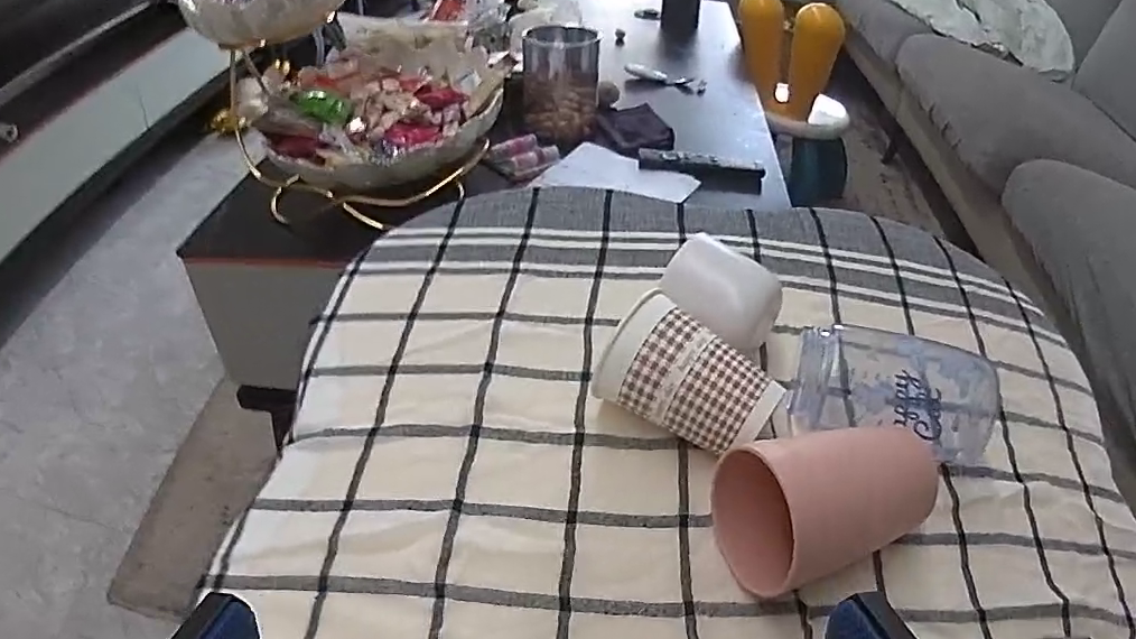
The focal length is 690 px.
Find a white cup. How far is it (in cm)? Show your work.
Position in the image: (719, 288)
Edges: (671, 257), (774, 323)
Size in the image = √((774 − 671)² + (323 − 257)²) = 122 px
Real size ≈ 7.5 cm
Distance from the camera = focal length × real size ÷ size in the image = 690 × 7.5 ÷ 122 = 42.4 cm
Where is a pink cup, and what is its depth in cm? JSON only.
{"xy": [820, 507], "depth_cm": 28.1}
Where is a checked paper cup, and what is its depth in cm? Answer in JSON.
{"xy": [691, 372], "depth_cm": 35.2}
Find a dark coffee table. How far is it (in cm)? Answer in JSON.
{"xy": [252, 230], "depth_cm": 71.4}
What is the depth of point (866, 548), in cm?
30.0
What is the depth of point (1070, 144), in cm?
98.0
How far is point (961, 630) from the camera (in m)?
0.297
